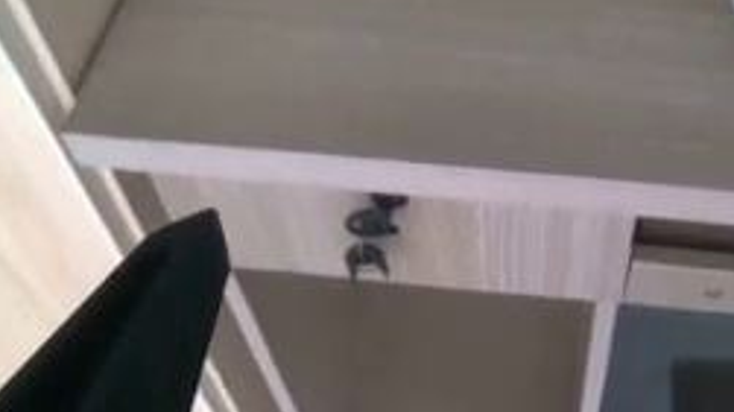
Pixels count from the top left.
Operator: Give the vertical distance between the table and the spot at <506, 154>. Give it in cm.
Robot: 0.0 centimetres
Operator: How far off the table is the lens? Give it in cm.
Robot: 38.9 centimetres
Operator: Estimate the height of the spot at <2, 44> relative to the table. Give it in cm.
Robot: 5.0 centimetres
